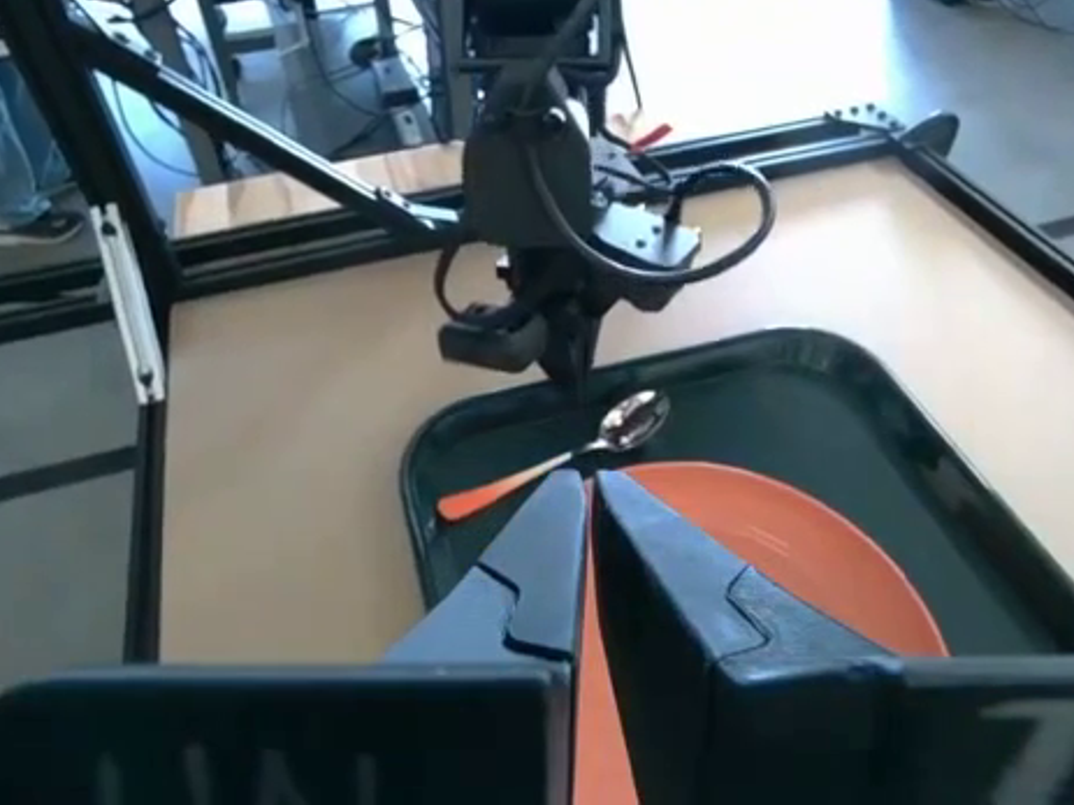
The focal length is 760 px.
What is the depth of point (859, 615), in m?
0.420
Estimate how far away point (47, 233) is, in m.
2.079
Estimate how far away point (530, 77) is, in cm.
36.7
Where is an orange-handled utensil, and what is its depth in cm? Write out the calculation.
Location: (634, 421)
Edge pixels: (450, 521), (668, 402)
Span in pixels = √((668 − 450)² + (521 − 402)²) = 248 px
Physical span ≈ 18.2 cm
Depth = focal length × physical span ÷ span in pixels = 760 × 18.2 ÷ 248 = 55.8 cm
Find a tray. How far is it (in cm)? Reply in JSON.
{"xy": [794, 409], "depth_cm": 58.9}
